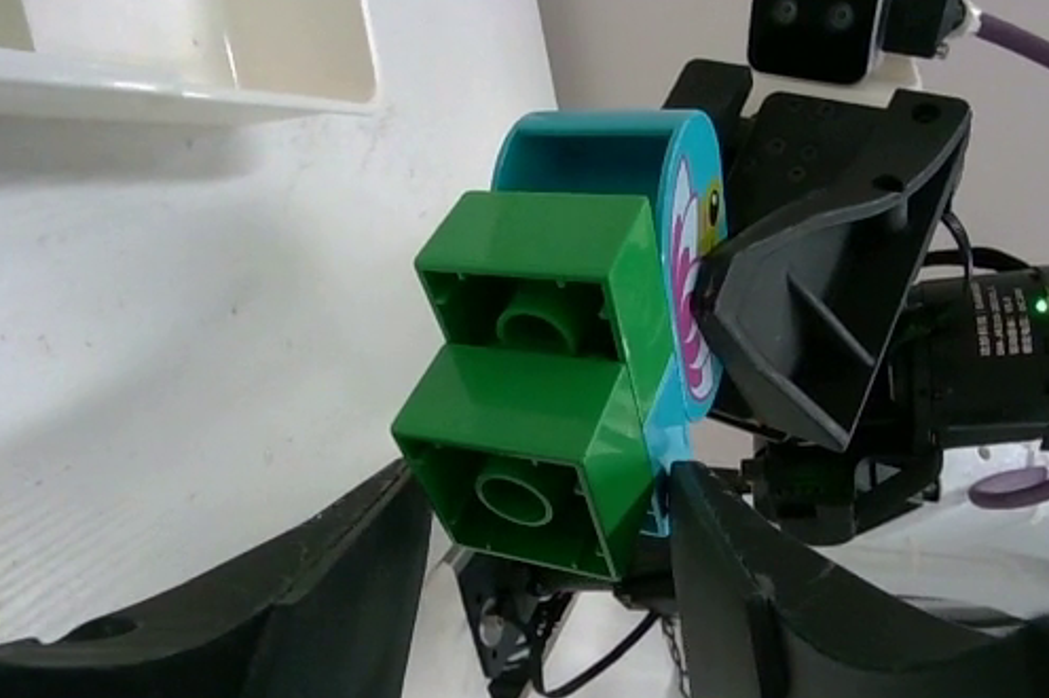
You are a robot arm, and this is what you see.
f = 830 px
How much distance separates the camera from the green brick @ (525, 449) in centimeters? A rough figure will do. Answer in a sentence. From the look of it, the green brick @ (525, 449) is 11 centimeters from the camera.
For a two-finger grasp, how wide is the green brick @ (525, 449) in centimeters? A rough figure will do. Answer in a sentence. From the image, the width of the green brick @ (525, 449) is estimated at 4 centimeters.
